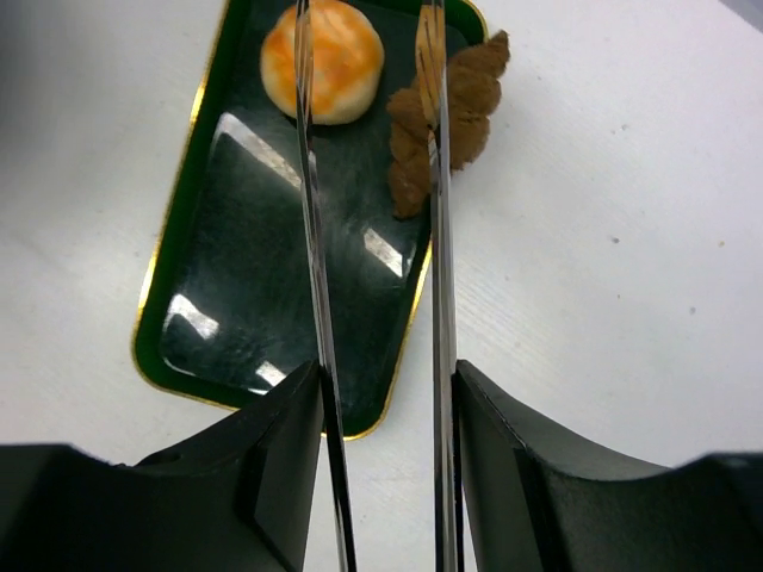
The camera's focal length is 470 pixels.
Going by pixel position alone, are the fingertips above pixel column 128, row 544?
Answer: Yes.
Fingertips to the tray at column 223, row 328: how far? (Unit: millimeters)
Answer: Around 221 mm to the tray at column 223, row 328.
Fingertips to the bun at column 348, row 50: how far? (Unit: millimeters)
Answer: Around 221 mm to the bun at column 348, row 50.
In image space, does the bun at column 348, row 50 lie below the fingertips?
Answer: No.
